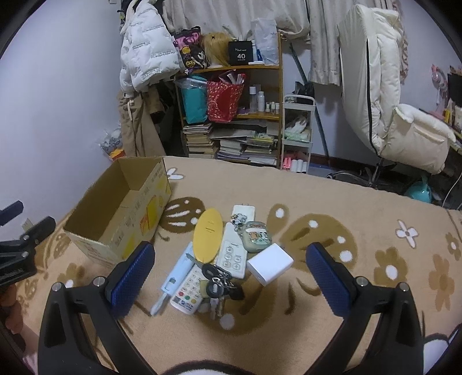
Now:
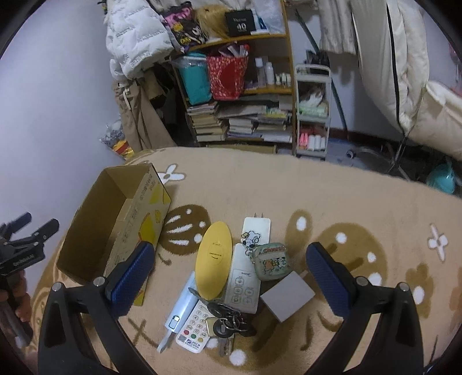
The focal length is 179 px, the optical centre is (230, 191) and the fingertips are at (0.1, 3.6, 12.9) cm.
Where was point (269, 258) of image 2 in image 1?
[254, 230]
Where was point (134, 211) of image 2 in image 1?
[141, 196]
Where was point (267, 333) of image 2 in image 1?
[254, 297]
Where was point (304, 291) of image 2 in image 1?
[284, 258]
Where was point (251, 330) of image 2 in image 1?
[239, 294]
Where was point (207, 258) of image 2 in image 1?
[203, 231]
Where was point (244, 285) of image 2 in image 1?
[233, 253]
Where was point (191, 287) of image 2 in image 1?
[189, 253]
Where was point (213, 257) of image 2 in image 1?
[208, 231]
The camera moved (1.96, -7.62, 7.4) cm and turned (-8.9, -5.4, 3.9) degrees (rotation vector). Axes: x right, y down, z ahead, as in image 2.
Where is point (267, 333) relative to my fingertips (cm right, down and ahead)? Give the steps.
Same point in image 1: (254, 297)
Lens distortion: too large to triangulate
Estimated depth ≈ 18.7 cm
Right of the camera ≈ 5.3 cm
Down from the camera ≈ 20.0 cm
From the fingertips = (right, down, depth) − fingertips = (5.3, 20.0, 18.7) − (0.1, 3.6, 12.9) = (5.2, 16.4, 5.8) cm
Between the fingers? no
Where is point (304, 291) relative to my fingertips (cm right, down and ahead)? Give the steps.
Same point in image 1: (284, 258)
Lens distortion: too large to triangulate
Estimated depth ≈ 20.0 cm
Right of the camera ≈ 10.1 cm
Down from the camera ≈ 13.6 cm
From the fingertips = (right, down, depth) − fingertips = (10.1, 13.6, 20.0) − (0.1, 3.6, 12.9) = (10.0, 10.0, 7.1) cm
Between the fingers? no
